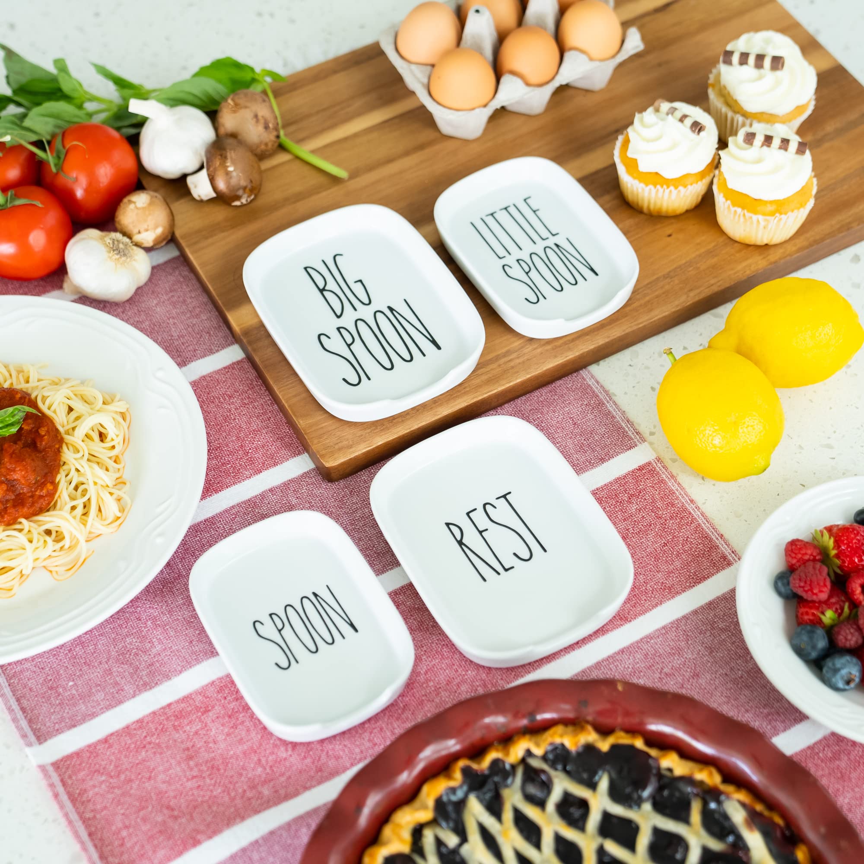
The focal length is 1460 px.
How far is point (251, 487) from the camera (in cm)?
87.1
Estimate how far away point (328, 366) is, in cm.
88.4
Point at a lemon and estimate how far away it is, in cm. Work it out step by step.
Pixel: (719, 414)
Edges: (667, 350), (760, 472)
Size in the image = √((760 − 667)² + (472 − 350)²) = 153 px
Actual size ≈ 8.7 cm
Distance = focal length × actual size / size in the image = 1460 × 8.7 / 153 = 83.0 cm
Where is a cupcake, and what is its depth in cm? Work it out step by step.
Pixel: (763, 185)
Edges: (753, 245), (775, 123)
Size in the image = √((775 − 753)² + (245 − 123)²) = 124 px
Actual size ≈ 7.5 cm
Distance = focal length × actual size / size in the image = 1460 × 7.5 / 124 = 88.3 cm
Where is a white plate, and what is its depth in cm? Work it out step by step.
Pixel: (503, 541)
Edges: (410, 447), (589, 631)
Size in the image = √((589 − 410)² + (631 − 447)²) = 257 px
Actual size ≈ 14.6 cm
Distance = focal length × actual size / size in the image = 1460 × 14.6 / 257 = 82.9 cm
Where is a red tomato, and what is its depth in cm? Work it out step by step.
Pixel: (92, 172)
Edges: (83, 223), (101, 124)
Size in the image = √((101 − 83)² + (223 − 124)²) = 101 px
Actual size ≈ 6.4 cm
Distance = focal length × actual size / size in the image = 1460 × 6.4 / 101 = 92.5 cm
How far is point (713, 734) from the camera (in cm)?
70.9
